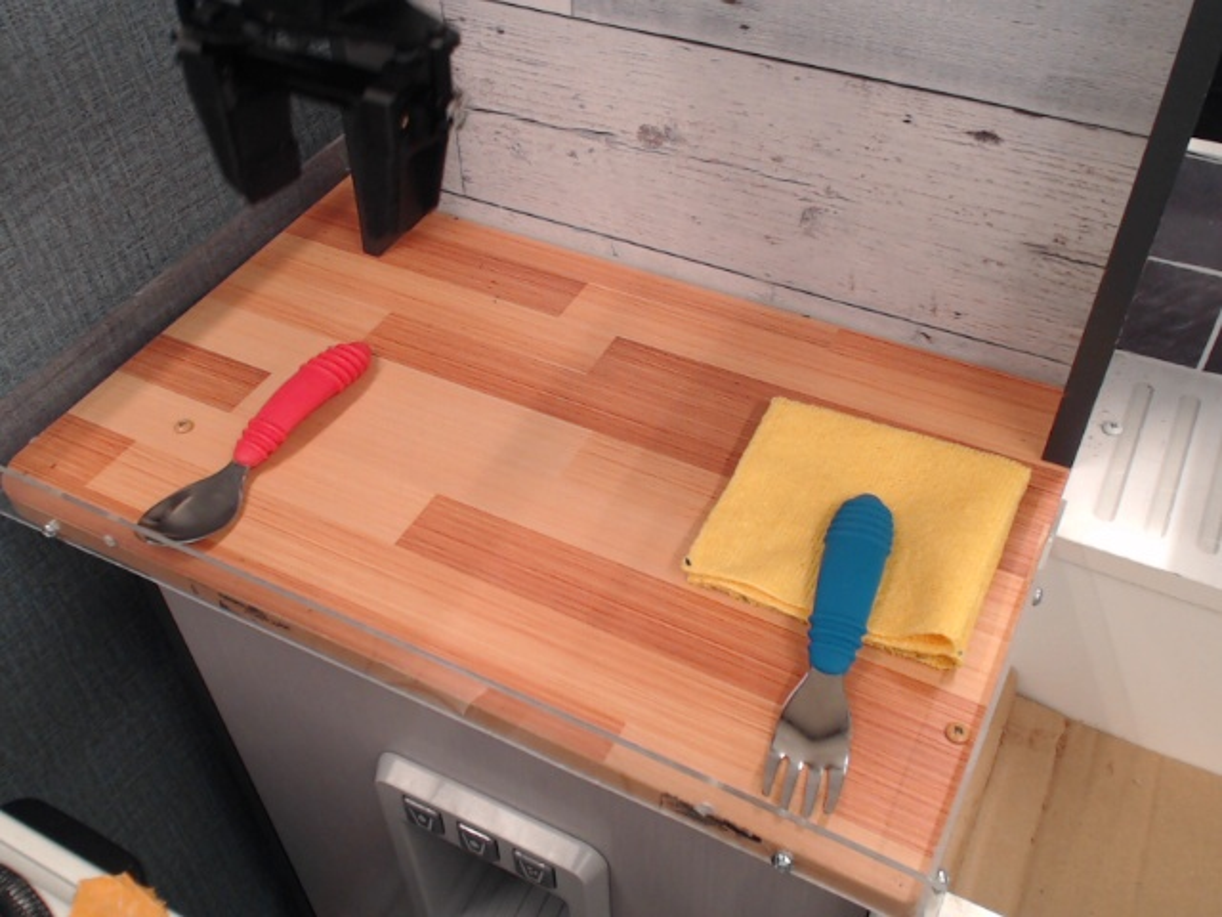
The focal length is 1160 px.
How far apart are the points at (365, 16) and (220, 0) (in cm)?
4.5
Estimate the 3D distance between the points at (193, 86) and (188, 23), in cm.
2.0
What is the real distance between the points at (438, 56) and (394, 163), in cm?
3.3
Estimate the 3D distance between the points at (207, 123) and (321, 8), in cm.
6.5
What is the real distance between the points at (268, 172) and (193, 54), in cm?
4.7
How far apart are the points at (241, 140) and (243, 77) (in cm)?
2.0
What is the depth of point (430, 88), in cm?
32.6
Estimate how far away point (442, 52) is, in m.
0.316
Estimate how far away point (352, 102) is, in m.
0.340
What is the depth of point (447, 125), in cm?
33.1
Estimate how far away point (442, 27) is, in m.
0.321
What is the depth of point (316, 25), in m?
0.321
